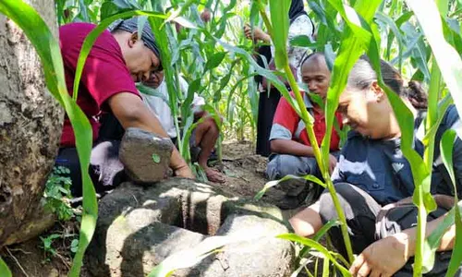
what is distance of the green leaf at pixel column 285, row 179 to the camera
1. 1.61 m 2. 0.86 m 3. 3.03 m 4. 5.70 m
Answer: 3. 3.03 m
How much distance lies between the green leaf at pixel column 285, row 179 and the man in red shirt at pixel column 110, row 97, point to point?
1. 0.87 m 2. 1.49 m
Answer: 1. 0.87 m
